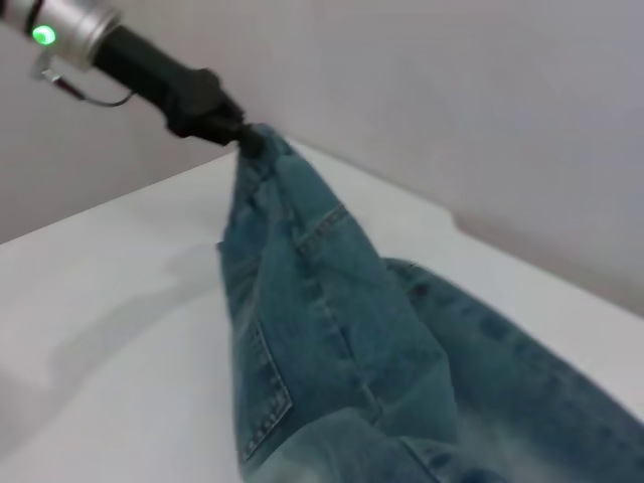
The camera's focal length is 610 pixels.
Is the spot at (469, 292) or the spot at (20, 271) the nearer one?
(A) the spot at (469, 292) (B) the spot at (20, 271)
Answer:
A
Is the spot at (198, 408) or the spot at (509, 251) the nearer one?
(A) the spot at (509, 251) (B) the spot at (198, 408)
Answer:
B
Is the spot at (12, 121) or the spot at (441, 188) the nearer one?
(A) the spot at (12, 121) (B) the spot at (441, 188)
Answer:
B
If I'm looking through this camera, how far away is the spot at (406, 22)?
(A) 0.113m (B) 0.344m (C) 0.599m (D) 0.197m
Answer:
C
